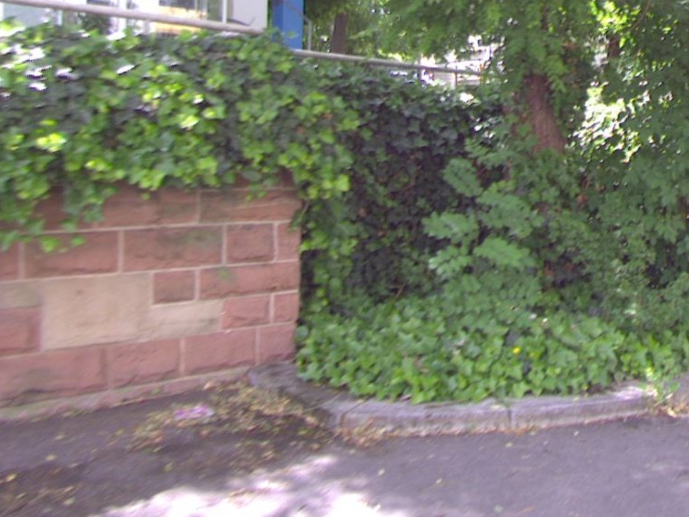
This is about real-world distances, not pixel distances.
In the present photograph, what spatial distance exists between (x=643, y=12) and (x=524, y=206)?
133cm

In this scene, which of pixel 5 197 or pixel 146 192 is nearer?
pixel 5 197

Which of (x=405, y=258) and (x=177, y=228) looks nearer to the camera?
(x=177, y=228)

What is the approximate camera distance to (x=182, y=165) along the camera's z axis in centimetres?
421

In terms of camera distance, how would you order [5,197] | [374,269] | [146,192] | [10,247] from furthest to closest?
[374,269], [146,192], [10,247], [5,197]

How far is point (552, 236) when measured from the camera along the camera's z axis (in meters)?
5.14

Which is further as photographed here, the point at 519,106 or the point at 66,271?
the point at 519,106

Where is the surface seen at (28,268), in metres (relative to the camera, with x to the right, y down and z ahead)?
(-1.36, 0.02, 4.20)

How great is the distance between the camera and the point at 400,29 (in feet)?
15.9

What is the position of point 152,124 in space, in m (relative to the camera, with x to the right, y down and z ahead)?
(-0.85, -0.59, 4.18)

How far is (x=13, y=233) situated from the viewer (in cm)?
389

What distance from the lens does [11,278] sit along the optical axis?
415 cm

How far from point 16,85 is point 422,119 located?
3.11 m

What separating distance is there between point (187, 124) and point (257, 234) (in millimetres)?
756

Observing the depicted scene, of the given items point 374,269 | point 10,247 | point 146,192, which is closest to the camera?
point 10,247

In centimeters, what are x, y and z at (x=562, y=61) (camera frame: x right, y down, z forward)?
(131, -113, 522)

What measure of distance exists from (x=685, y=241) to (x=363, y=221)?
2070 millimetres

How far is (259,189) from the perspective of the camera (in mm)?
4554

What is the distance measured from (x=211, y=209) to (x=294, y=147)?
499 millimetres

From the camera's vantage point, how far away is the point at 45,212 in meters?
4.16

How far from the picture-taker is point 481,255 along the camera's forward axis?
4.68 meters

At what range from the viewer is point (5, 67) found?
12.6 ft

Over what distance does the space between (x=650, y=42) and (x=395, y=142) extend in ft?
6.06
